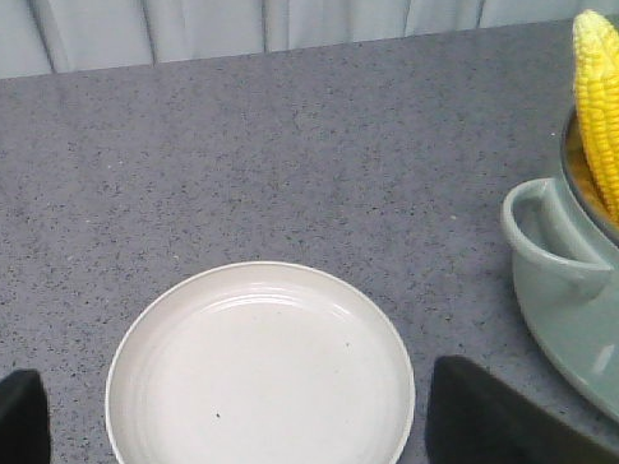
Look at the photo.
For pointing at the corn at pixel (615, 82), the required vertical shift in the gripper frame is up.
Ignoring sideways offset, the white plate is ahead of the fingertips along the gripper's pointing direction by 24.8 cm.
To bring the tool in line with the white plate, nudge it right.
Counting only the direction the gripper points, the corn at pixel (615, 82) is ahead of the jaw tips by 23.8 cm.
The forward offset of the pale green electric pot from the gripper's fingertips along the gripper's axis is 19.8 cm.
